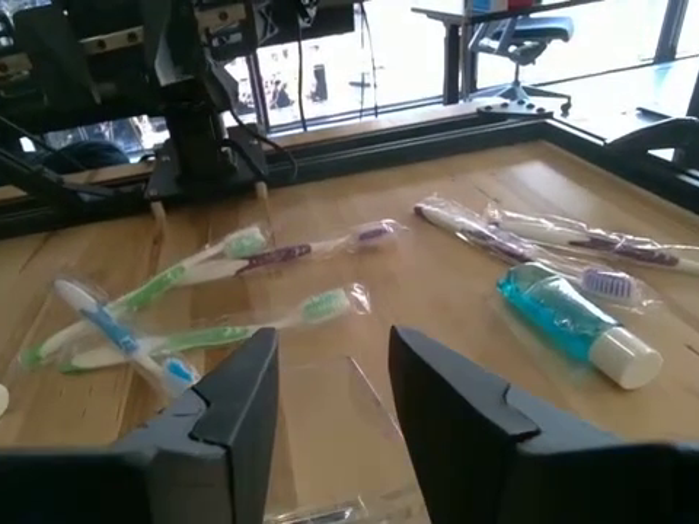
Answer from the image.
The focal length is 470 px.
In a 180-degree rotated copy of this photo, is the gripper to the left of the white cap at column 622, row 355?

No.

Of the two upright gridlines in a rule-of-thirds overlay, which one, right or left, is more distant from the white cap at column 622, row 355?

Left.

